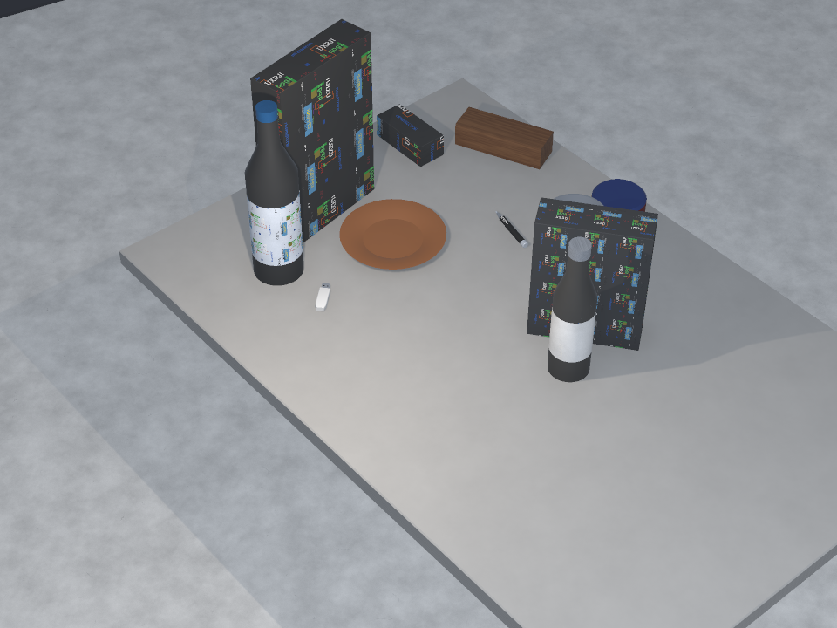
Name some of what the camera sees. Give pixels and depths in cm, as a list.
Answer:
- block (504,138): 259.1 cm
- plate (392,234): 247.8 cm

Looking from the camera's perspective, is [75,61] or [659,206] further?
[75,61]

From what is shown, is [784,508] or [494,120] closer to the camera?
[784,508]

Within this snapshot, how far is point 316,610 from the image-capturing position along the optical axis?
2711 millimetres

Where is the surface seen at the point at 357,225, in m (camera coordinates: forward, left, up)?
(2.483, 0.095, 0.136)

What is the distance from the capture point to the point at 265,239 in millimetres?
2338

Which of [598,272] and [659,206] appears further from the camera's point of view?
[659,206]

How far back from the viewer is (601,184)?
2.517 m

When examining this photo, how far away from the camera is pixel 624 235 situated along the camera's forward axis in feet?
7.095

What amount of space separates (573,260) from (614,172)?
1.474m

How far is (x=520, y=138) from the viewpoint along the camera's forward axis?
2.591m

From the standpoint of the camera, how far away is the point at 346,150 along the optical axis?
2.447 meters

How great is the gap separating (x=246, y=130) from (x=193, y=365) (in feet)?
2.453

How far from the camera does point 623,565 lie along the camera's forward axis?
202.7 cm

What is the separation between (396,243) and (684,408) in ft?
1.722

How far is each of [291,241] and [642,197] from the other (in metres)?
0.556

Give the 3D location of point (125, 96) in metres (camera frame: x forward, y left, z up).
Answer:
(3.757, 0.685, 0.508)

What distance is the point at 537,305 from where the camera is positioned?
7.491ft
